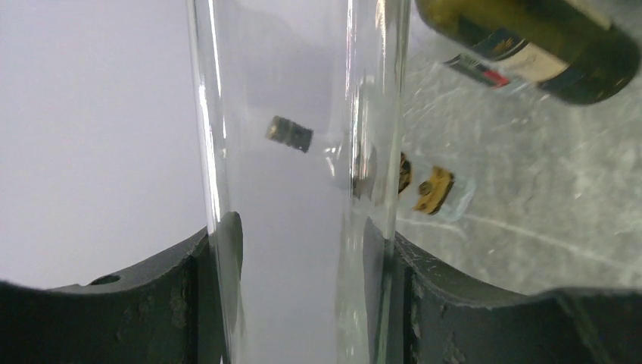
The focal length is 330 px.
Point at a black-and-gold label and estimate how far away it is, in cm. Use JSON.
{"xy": [435, 187], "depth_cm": 41.1}
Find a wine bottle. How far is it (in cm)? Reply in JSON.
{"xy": [549, 39], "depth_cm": 26.7}
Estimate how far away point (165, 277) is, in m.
0.078
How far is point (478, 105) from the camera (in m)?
0.472
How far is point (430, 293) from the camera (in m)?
0.068
